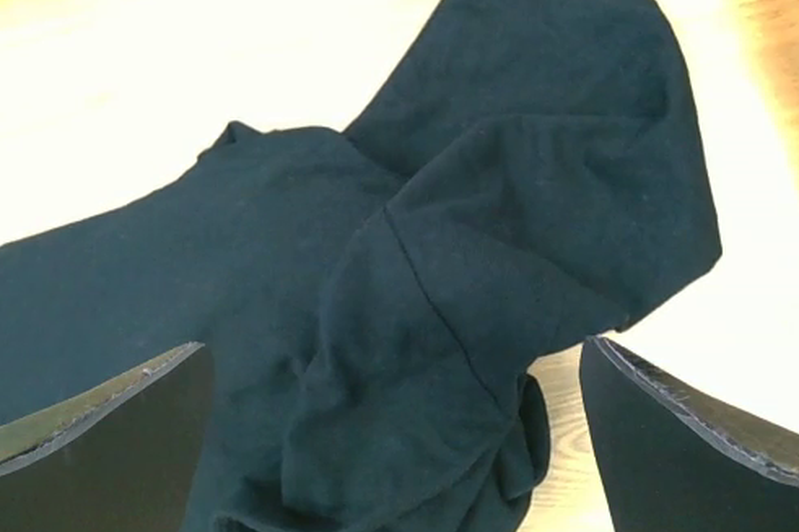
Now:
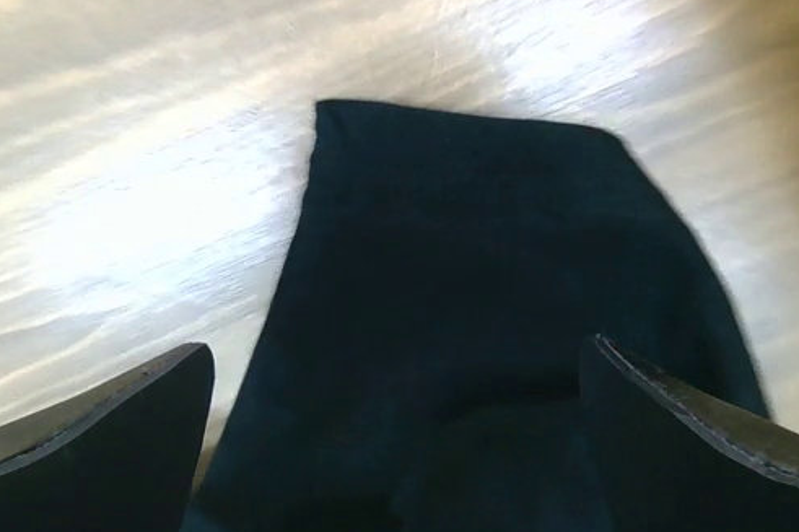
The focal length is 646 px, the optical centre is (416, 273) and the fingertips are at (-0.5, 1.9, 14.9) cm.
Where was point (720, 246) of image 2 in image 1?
[685, 44]
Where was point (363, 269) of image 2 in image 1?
[473, 23]
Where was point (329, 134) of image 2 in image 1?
out of view
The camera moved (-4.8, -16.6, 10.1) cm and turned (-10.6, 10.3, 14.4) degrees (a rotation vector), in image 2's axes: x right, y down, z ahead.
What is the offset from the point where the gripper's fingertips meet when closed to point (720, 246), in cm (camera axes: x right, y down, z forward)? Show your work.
In image 1: (685, 44)
Lens distortion: small
Without the rotation = (685, 44) rotated by (10.6, -10.3, -14.4) degrees = (494, -135)
Parallax in y = -135 - 246 = -381 px
Pixels from centre = -135 - 273 = -408 px
Depth = (focal length * move down - pixels from centre * move ahead) / parallax = (646 * (-16.6) - (-408) * 10.1) / (-381) = (-10723.6 - (-4120.8)) / (-381) = -6602.8 / (-381) = 17.3 cm
Right of the camera = (x - centre x) * depth / focal length = (720 - 416) * 17.3 / 646 = 8.1 cm
Down from the camera = (y - centre y) * depth / focal length = (246 - 273) * 17.3 / 646 = -0.7 cm
Offset = (right, down, depth) - fingertips = (8.1, -0.7, 17.3) - (-0.5, 1.9, 14.9) = (8.6, -2.6, 2.4) cm
Would closing now pinch that exact spot? no
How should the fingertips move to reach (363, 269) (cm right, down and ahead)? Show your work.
In image 1: (473, 23)
Lens distortion: small
Without the rotation = (473, 23) rotated by (10.6, -10.3, -14.4) degrees = (270, -121)
Parallax in y = -121 - 269 = -390 px
Pixels from centre = -121 - 273 = -394 px
Depth = (focal length * move down - pixels from centre * move ahead) / parallax = (646 * (-16.6) - (-394) * 10.1) / (-390) = (-10723.6 - (-3979.4)) / (-390) = -6744.2 / (-390) = 17.3 cm
Right of the camera = (x - centre x) * depth / focal length = (363 - 416) * 17.3 / 646 = -1.4 cm
Down from the camera = (y - centre y) * depth / focal length = (269 - 273) * 17.3 / 646 = -0.1 cm
Offset = (right, down, depth) - fingertips = (-1.4, -0.1, 17.3) - (-0.5, 1.9, 14.9) = (-0.9, -2.0, 2.4) cm
Would closing now pinch that exact spot? no
